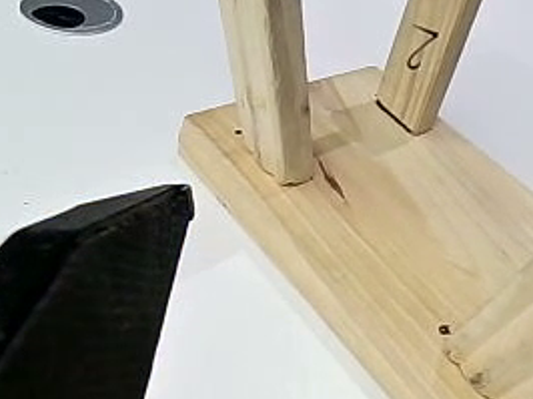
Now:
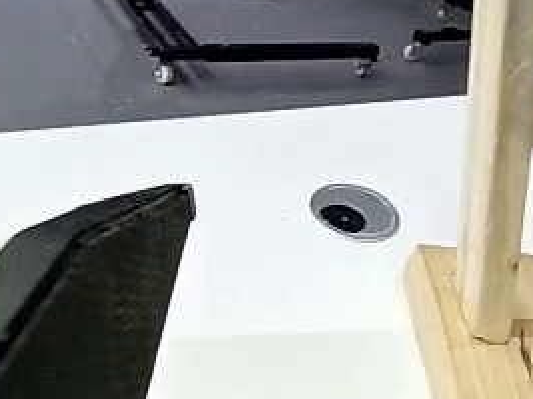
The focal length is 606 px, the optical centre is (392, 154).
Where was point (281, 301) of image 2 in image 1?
out of view
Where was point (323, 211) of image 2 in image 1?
[36, 13]
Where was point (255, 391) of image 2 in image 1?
out of view
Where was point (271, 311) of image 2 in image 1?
out of view
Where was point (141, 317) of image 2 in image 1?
on the gripper
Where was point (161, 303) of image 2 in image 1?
on the gripper
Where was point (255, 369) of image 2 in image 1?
out of view
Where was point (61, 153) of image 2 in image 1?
out of view
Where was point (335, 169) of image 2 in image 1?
out of view
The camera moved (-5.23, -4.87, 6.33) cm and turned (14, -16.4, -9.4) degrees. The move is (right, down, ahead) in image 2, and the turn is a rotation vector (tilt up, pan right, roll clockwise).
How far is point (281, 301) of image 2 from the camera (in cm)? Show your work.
Match in image 1: out of view, so can't triangulate
Depth ≈ 30.7 cm
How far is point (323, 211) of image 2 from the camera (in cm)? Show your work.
Match in image 1: (36, 13)
Lens distortion: small
Without the rotation = (36, 13) rotated by (-14, 16.4, 9.4) degrees = (260, 135)
Parallax in y = 135 - 211 = -76 px
Pixels from centre = 135 - 154 = -19 px
Depth = (focal length · move down - pixels from centre · move ahead) / parallax = (606 · (-4.87) - (-19) · 6.33) / (-76) = (-2951.22 - (-120.27)) / (-76) = -2830.95 / (-76) = 37.2 cm
